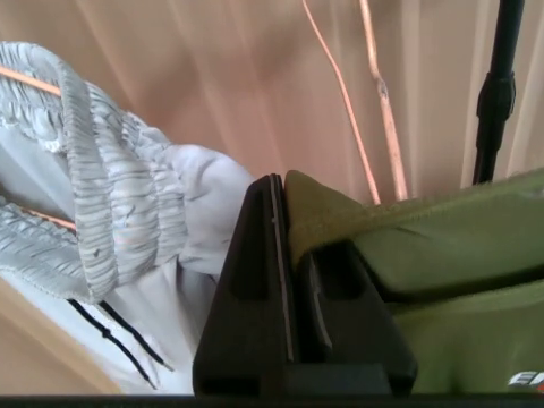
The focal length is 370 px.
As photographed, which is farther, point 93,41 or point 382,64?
point 382,64

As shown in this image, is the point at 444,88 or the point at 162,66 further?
the point at 444,88

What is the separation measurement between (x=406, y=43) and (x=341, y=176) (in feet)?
0.781

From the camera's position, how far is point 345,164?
0.673 metres

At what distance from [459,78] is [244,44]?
413 millimetres

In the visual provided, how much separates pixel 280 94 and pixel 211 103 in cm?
10.7

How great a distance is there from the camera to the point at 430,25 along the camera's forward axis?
22.83 inches

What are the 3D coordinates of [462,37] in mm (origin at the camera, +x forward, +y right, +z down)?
(625, 317, -276)

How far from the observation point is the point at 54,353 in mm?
616

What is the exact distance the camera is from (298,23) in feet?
1.641

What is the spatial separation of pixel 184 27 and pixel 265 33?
0.364ft

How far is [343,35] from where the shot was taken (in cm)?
53.7

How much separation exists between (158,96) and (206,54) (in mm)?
83

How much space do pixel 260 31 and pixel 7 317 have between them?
0.555 meters

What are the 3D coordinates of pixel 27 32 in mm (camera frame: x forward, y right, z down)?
(381, -263, -185)

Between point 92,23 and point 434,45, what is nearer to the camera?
point 92,23

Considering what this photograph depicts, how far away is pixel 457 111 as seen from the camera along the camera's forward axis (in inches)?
28.07

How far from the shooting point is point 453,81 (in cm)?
66.7

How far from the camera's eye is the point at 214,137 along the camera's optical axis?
539mm

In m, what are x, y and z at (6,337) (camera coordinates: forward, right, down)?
(0.557, -0.419, 0.211)

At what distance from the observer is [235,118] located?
537mm
